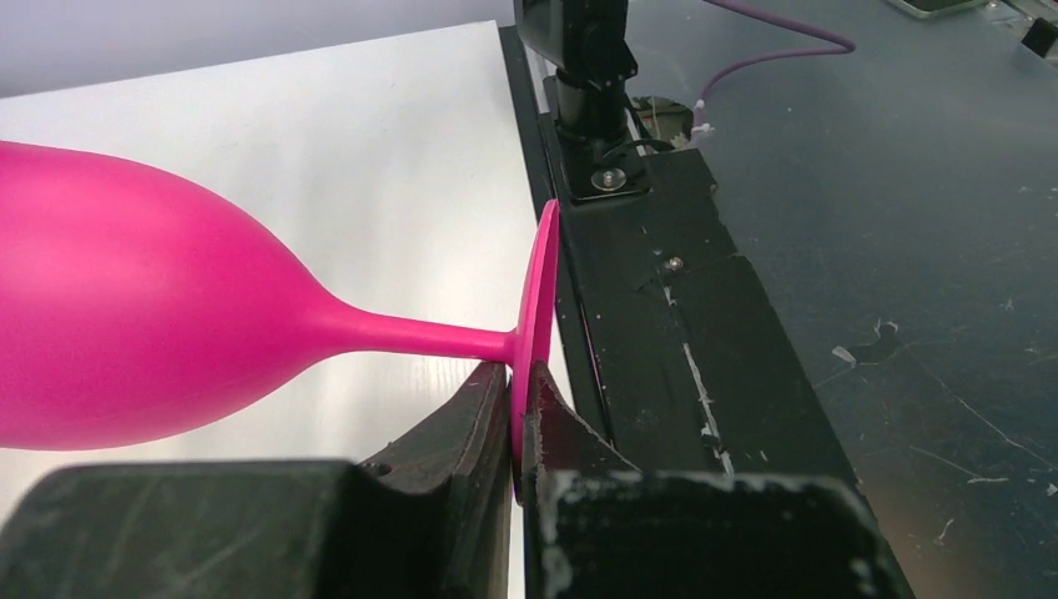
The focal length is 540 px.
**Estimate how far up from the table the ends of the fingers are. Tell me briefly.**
To bring its tips level with the table, the hand must descend 19.5 cm.

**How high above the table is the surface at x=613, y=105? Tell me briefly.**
Relative to the table, the height of the surface at x=613, y=105 is 4.8 cm.

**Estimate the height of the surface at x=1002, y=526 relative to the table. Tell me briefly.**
The surface at x=1002, y=526 is 0.0 cm above the table.

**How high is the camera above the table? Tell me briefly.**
The camera is 32.4 cm above the table.

